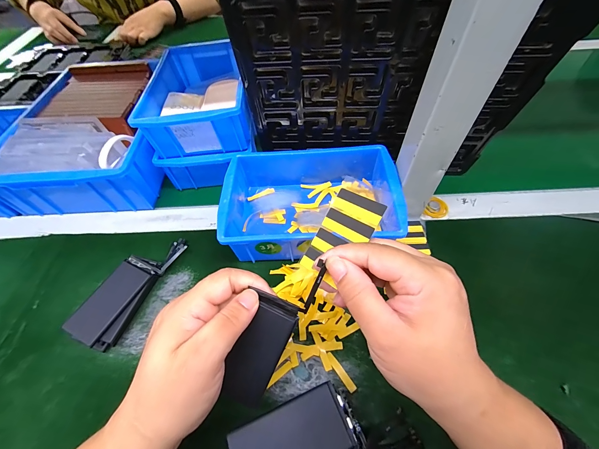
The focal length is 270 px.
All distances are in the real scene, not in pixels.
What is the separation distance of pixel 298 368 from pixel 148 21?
905 millimetres

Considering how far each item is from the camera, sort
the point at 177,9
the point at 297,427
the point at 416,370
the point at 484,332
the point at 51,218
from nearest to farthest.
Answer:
the point at 416,370 < the point at 297,427 < the point at 484,332 < the point at 51,218 < the point at 177,9

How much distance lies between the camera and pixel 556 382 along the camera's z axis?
0.244 metres

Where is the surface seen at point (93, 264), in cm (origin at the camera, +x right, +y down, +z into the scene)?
(-25.9, 5.0, 33.5)

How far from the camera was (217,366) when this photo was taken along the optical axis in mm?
153

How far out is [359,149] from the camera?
336mm

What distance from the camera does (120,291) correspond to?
0.287 metres

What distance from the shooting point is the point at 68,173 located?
31.4cm

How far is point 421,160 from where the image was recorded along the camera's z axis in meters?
0.266

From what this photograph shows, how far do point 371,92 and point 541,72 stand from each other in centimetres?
15.4

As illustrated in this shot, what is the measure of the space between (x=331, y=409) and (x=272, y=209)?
0.775ft

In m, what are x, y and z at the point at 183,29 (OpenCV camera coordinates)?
(-0.333, -0.557, 0.763)

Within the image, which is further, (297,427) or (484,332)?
(484,332)

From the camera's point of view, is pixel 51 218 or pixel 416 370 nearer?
pixel 416 370

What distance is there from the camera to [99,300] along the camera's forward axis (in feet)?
0.929

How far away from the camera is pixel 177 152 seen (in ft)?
1.141

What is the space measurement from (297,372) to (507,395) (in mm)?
167

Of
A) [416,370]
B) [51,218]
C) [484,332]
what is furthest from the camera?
[51,218]

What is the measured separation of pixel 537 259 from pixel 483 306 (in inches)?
3.83

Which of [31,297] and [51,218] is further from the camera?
[51,218]

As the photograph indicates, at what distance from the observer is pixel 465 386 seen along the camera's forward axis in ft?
0.451

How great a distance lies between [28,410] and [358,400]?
1.012 feet

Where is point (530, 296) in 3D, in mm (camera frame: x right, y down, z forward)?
(248, 78, 287)
